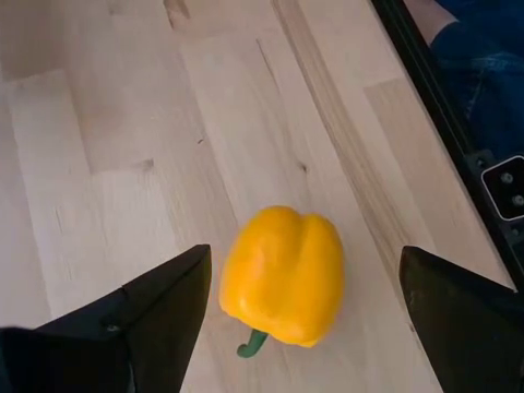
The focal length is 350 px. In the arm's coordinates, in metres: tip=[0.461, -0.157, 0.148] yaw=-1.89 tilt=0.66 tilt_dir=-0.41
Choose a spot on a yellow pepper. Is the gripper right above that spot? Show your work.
Yellow pepper: pixel (281, 287)
Spot straight below the gripper: (284, 282)
Error right in the picture ≈ -0.003 m
Error up in the picture ≈ -0.002 m
Picture right, in the arm's axes = (cos(yaw), sin(yaw)) = (cos(-1.89), sin(-1.89)) = (-0.314, -0.949)
Picture up, in the arm's axes = (-sin(yaw), cos(yaw)) = (0.949, -0.314)
Move = error right * picture right + error up * picture up = -0.003 * (-0.314, -0.949) + (-0.002) * (0.949, -0.314) = (-0.001, 0.003) m
New position = tip + move = (0.461, -0.157) + (-0.001, 0.003) = (0.460, -0.154) m
Distance to move = sqrt((-0.001)^2 + 0.003^2) = 0.003 m
Lined up (within 0.02 m)? 0.003 < 0.02, so yes
